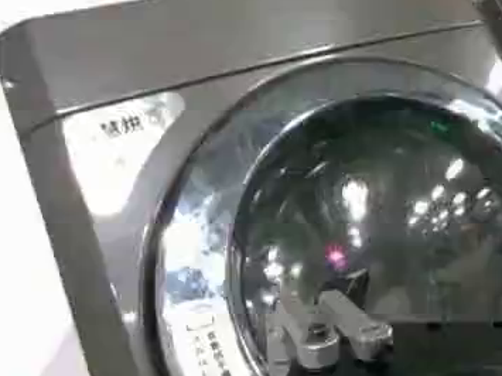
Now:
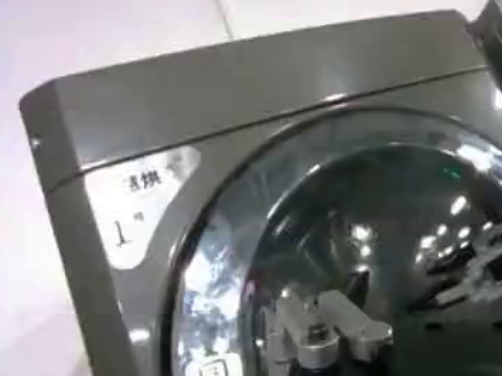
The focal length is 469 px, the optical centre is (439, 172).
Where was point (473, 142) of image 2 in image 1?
[468, 98]
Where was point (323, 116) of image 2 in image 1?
[312, 66]
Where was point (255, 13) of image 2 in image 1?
out of view
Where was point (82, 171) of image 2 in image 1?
[59, 115]
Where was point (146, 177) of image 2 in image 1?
[127, 122]
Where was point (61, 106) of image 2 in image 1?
[35, 50]
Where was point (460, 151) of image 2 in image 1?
[456, 107]
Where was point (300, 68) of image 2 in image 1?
[288, 18]
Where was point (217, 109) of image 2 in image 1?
[201, 57]
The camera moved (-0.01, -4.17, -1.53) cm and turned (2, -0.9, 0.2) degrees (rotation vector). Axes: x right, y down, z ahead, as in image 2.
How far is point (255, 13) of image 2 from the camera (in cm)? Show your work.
Match in image 1: out of view, so can't triangulate
Estimated depth: about 164.7 cm
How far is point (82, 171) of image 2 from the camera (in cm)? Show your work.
Match in image 1: (59, 115)
Lens distortion: too large to triangulate
Estimated depth: about 53.6 cm
